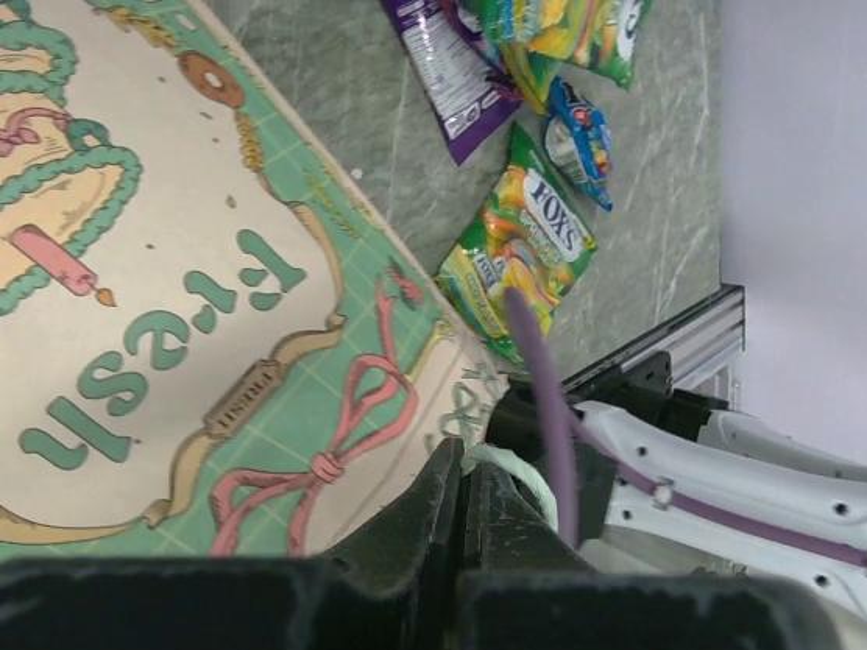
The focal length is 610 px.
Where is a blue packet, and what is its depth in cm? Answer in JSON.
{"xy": [577, 136], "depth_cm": 49.5}
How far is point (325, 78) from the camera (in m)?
0.37
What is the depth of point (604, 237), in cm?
59.1
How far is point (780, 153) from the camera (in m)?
0.71
